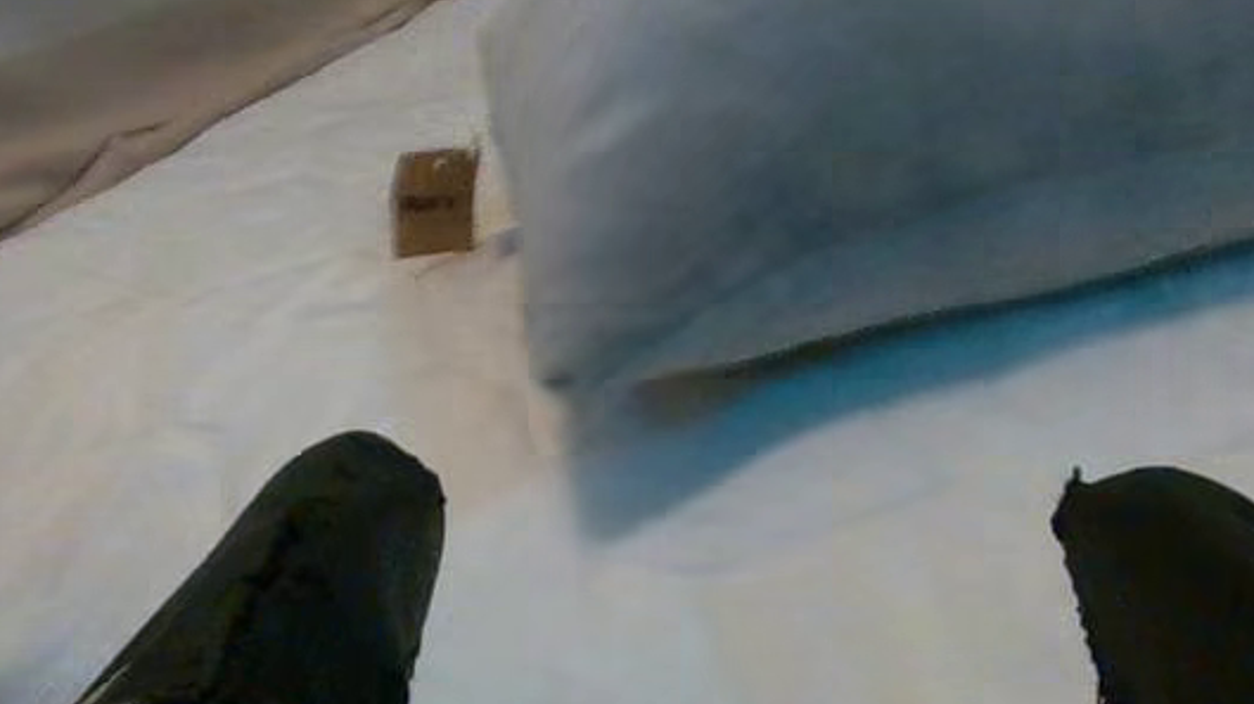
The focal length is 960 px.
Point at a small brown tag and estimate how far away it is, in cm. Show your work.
Location: (432, 200)
Edge pixels: (434, 150), (434, 254)
Apparent span = 254 − 150 = 104 px
Real span ≈ 4.7 cm
Distance = focal length × real span ÷ apparent span = 960 × 4.7 ÷ 104 = 43.4 cm
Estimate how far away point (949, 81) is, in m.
0.258
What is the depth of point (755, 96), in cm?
25.4
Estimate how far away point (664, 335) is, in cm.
26.8
